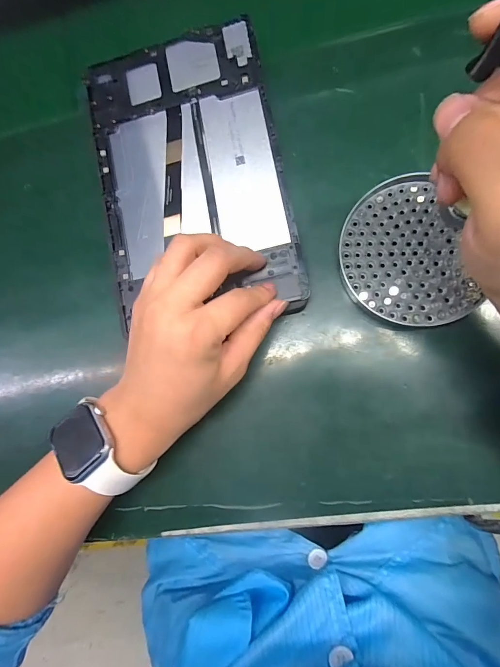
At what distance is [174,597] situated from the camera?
0.39 m

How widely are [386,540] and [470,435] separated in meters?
0.17

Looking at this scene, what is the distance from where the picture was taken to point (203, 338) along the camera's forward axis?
0.692 ft

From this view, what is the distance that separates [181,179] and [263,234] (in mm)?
85

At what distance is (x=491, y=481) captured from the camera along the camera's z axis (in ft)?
0.85

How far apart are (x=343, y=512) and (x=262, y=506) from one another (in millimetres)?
63

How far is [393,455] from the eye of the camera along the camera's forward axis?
27.0cm

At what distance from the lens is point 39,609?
24.9cm

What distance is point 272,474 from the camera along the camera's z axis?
28.7 centimetres

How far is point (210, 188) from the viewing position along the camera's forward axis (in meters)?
0.29

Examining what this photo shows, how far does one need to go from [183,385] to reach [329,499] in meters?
0.15

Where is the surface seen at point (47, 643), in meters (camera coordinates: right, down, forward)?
(-0.601, 0.917, 1.048)

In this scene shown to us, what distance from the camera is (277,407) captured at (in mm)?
292

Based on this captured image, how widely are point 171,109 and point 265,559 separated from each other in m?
0.44

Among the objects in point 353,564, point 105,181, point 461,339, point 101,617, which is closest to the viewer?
point 461,339

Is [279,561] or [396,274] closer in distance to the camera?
[396,274]

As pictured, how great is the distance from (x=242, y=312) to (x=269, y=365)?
7.5 centimetres

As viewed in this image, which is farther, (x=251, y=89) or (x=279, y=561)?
(x=279, y=561)

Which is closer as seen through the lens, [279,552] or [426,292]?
[426,292]

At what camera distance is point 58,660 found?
1.05 metres

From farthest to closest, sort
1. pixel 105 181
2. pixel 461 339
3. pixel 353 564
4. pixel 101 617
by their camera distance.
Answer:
pixel 101 617 → pixel 353 564 → pixel 105 181 → pixel 461 339

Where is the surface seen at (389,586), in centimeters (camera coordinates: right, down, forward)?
(13.7, 24.8, 34.8)

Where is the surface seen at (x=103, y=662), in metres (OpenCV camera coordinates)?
(-0.448, 1.006, 1.080)
